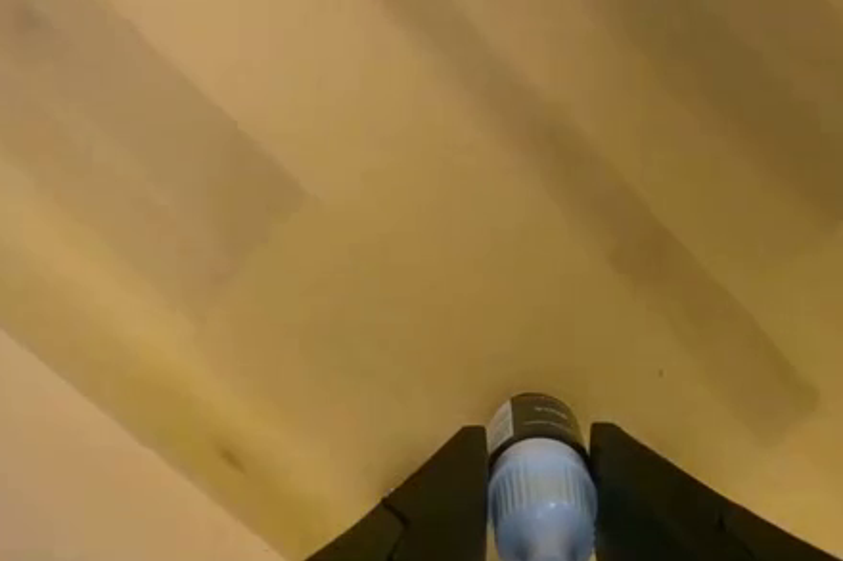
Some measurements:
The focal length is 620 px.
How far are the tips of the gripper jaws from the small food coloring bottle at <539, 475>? 0.019 m
